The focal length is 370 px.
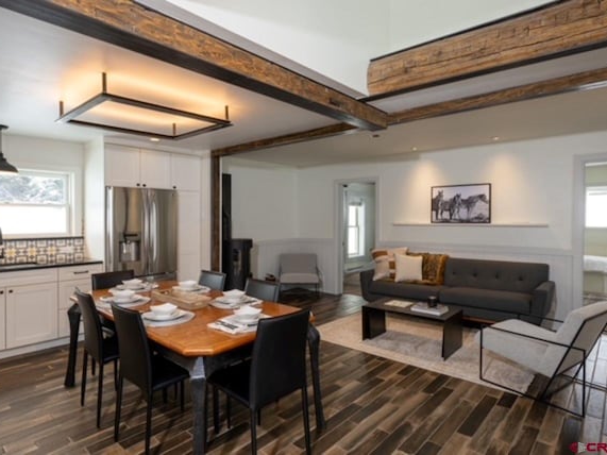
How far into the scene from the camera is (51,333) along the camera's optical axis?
3.99 metres

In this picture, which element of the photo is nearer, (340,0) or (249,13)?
(249,13)

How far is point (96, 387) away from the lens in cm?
309

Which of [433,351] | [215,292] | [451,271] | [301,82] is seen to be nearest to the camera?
[301,82]

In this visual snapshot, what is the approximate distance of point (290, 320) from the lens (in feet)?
6.85

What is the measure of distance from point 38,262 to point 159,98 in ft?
9.33

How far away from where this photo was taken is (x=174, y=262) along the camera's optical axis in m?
4.90

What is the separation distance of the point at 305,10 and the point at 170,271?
356cm

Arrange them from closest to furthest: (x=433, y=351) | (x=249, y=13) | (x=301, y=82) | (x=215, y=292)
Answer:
(x=249, y=13) → (x=301, y=82) → (x=215, y=292) → (x=433, y=351)

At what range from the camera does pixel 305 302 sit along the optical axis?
638 centimetres

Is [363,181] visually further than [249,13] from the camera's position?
Yes

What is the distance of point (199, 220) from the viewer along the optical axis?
5257mm

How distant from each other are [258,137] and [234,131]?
47 centimetres

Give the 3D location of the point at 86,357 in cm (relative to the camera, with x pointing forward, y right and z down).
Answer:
(281, -167, 100)

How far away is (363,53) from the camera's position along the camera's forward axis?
300cm

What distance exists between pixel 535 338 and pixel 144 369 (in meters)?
2.91

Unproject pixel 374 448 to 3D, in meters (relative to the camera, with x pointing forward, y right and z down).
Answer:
(2.35, 0.45, 1.39)

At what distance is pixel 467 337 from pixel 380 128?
8.93ft

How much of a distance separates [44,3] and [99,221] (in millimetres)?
3362

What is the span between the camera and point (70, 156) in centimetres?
466

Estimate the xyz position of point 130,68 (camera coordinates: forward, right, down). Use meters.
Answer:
(2.40, -1.14, -1.04)

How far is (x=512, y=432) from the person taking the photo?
8.36ft

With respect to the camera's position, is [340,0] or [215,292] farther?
[215,292]
